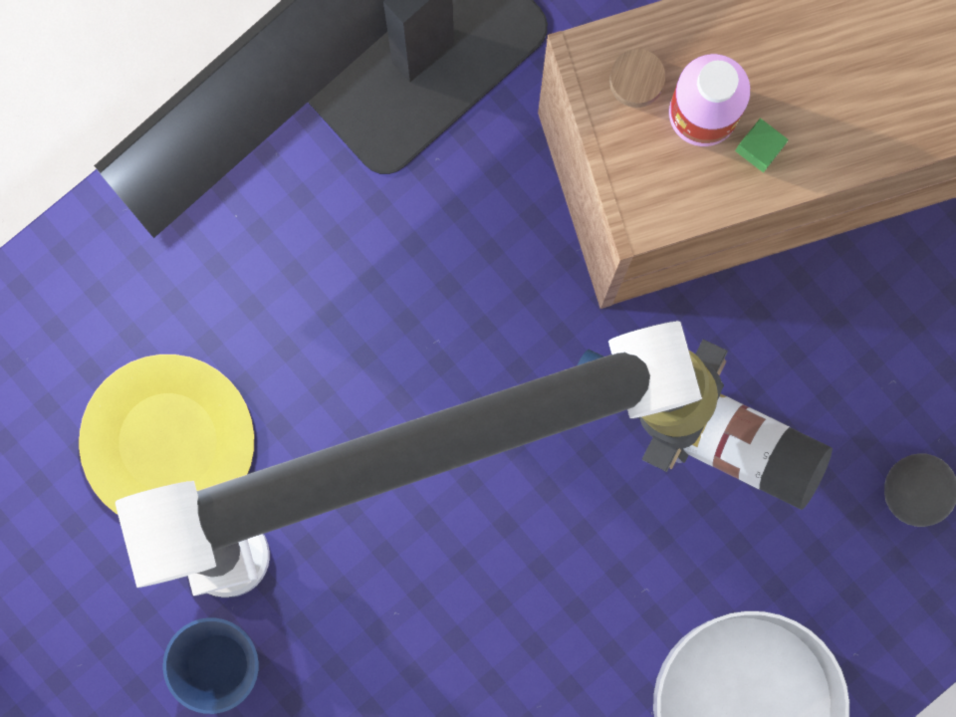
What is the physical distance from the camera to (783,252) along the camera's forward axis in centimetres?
272.9

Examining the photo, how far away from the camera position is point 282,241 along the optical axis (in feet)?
8.953

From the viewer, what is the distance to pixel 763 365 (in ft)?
8.922

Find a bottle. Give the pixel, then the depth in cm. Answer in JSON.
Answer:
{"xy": [709, 100], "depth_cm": 224.2}

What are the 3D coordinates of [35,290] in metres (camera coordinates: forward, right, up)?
(2.724, -0.410, 0.063)

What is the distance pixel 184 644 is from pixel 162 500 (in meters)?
0.596

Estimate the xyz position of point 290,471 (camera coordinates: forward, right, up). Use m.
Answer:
(2.144, -0.137, -0.082)

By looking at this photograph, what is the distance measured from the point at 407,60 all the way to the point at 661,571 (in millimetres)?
522

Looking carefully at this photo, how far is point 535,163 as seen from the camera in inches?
107.72

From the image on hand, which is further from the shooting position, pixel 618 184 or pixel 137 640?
pixel 137 640

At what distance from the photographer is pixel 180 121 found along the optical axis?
227.1 cm

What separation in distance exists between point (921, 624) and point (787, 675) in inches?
5.22

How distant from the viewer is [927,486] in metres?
2.643

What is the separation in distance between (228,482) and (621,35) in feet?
1.714

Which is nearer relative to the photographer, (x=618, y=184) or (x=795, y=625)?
(x=618, y=184)

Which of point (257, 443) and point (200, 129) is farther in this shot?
point (257, 443)

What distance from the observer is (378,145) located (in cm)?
272.7

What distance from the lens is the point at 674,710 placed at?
2.687 meters

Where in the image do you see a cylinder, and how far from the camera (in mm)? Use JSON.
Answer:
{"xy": [637, 78], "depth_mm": 2354}
